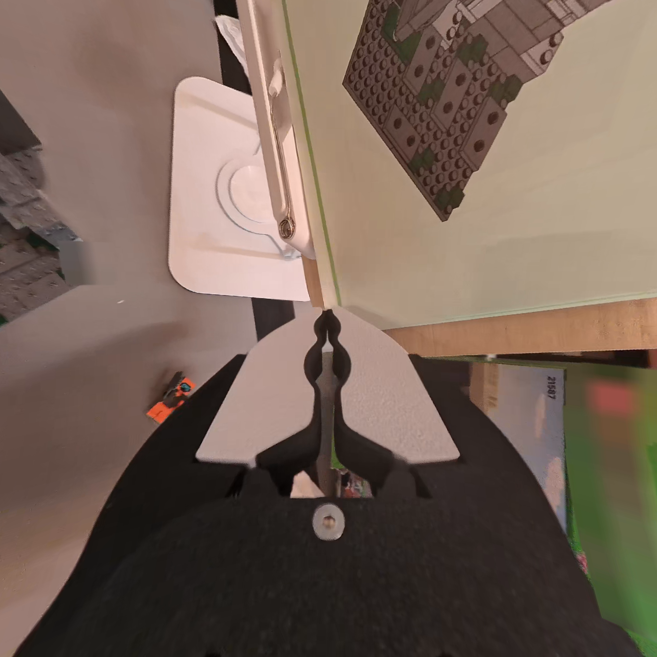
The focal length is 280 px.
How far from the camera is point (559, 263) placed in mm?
89

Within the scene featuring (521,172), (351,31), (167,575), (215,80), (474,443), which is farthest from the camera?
(215,80)

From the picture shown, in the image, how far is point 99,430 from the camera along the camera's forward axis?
0.800ft

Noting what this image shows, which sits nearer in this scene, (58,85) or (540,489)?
(540,489)

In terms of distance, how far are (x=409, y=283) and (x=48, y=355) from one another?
29.6cm

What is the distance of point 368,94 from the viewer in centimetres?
11.9

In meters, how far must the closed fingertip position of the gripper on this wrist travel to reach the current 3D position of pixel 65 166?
0.283

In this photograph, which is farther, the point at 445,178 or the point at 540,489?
the point at 445,178

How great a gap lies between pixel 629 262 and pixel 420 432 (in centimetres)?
7.9

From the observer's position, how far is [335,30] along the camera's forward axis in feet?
0.407

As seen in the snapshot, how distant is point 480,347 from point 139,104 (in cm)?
36.7

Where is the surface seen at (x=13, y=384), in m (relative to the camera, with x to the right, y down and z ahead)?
(-0.254, 0.045, 0.222)

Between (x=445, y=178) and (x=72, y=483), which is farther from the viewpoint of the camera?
(x=72, y=483)

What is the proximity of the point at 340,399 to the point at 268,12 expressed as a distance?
7.80 inches

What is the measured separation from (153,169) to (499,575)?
0.359m

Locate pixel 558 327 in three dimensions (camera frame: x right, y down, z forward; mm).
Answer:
(78, 0, 93)

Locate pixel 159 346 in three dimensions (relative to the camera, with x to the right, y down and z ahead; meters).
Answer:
(-0.163, 0.017, 0.266)

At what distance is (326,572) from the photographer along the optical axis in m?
0.043

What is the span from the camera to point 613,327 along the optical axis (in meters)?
0.085

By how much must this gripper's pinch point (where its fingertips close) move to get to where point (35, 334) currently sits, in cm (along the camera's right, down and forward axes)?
(-24.3, 1.4, 8.5)

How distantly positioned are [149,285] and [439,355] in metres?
0.269

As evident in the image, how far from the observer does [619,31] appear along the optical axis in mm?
74

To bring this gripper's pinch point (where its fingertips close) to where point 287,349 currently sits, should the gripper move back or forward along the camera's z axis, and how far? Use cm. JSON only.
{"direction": "back", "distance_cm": 4.6}

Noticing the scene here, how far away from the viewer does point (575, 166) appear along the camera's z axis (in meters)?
0.083

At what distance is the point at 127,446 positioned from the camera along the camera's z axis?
0.827 feet

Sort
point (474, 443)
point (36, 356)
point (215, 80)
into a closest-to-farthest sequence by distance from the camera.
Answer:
point (474, 443) → point (36, 356) → point (215, 80)

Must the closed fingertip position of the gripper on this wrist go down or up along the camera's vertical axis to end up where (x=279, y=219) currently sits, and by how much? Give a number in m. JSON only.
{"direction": "up", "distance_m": 0.050}
